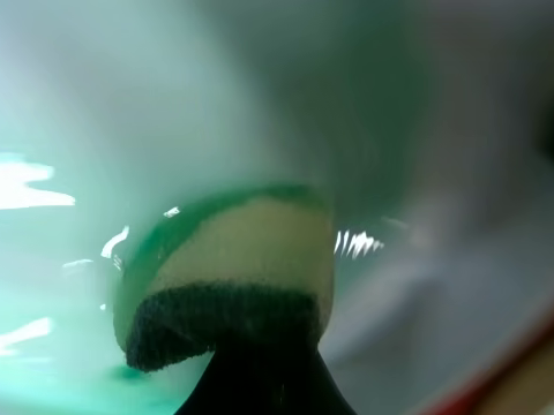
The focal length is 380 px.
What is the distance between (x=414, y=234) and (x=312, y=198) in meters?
0.031

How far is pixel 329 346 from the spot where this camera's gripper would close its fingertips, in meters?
0.022

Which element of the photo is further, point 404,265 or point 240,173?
point 404,265

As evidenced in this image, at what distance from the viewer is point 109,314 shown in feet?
0.269

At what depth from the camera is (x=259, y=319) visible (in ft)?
0.267

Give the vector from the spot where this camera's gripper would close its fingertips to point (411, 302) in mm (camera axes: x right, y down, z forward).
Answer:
(40, -8, 9)

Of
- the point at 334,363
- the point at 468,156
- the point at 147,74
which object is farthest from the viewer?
the point at 334,363

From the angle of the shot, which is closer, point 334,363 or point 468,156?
point 468,156

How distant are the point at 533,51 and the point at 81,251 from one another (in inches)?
3.82

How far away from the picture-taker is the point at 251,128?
0.230 feet

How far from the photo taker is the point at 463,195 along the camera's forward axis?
9.1 cm

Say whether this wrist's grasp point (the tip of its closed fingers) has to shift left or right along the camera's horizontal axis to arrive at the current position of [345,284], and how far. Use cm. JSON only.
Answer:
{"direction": "right", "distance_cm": 2.0}

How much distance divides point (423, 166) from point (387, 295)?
0.121 feet

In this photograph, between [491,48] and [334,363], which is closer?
[491,48]

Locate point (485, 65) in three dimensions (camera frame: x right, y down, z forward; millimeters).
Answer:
(40, -28, 73)

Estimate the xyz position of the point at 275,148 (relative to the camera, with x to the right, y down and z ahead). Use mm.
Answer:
(0, -12, 74)

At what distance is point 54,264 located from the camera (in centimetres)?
7.3

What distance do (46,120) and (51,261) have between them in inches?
1.12

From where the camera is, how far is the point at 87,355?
8.6 centimetres

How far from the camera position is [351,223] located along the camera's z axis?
8.9cm

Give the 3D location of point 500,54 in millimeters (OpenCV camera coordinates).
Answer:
(43, -29, 72)

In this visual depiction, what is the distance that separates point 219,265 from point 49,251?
0.109 feet

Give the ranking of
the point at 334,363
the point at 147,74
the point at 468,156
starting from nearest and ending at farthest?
the point at 147,74 → the point at 468,156 → the point at 334,363

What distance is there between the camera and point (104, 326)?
0.274ft

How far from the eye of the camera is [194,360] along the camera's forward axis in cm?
9.2
